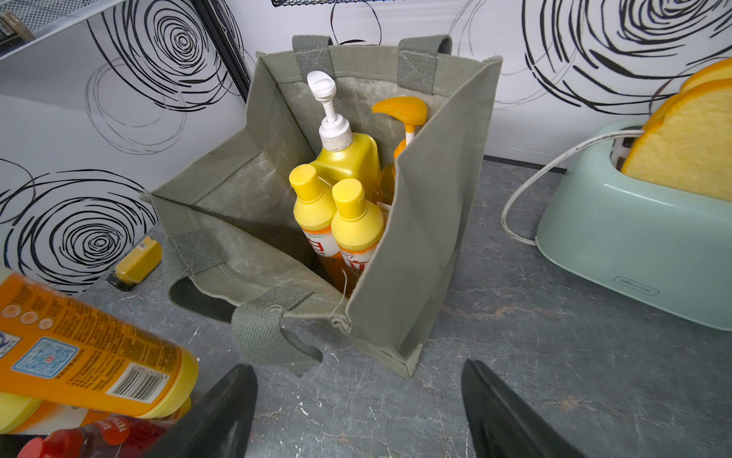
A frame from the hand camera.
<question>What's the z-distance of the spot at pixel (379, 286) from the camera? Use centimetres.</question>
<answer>16.1</answer>
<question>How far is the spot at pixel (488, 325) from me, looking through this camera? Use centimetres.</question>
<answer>36.1</answer>
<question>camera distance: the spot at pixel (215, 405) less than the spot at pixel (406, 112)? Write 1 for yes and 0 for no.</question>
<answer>1</answer>
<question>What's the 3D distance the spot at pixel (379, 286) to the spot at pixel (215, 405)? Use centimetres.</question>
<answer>10.4</answer>
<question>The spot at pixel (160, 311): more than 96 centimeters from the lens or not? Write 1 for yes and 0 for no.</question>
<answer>0</answer>
